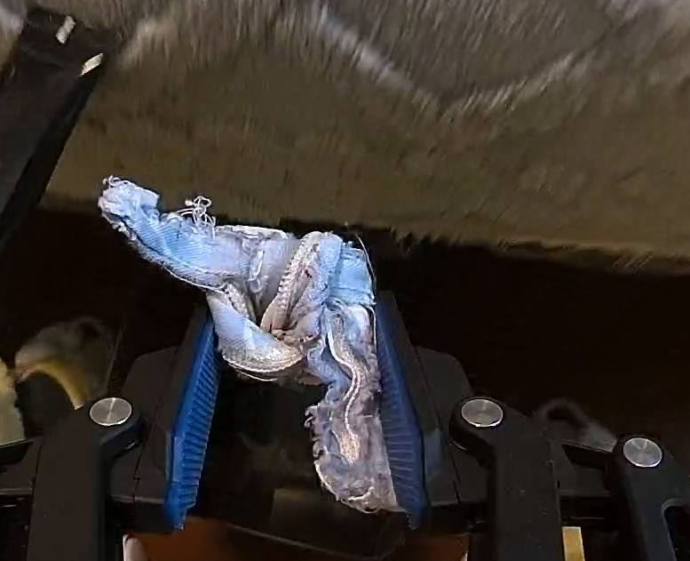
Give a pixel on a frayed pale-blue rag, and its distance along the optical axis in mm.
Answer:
(281, 303), 109 mm

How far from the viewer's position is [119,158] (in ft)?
0.568

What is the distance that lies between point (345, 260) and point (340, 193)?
0.058 m

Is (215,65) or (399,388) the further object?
(215,65)

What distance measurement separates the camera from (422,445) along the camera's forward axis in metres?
0.080

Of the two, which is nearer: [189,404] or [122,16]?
[189,404]

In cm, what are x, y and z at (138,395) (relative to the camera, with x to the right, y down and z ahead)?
(-3.5, 2.1, 9.0)

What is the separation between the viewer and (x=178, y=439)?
81 mm

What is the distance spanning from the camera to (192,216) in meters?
0.114

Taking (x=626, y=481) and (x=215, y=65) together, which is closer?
(x=626, y=481)

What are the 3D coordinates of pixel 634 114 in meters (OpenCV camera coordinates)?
(0.071, -0.036, 0.115)

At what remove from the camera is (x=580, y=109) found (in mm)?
117

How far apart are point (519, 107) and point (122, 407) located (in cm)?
10.6

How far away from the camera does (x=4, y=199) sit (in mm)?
112

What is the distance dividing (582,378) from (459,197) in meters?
0.338

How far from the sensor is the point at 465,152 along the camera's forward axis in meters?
0.140

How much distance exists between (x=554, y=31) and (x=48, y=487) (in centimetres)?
12.2

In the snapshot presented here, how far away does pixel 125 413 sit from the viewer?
0.266 feet
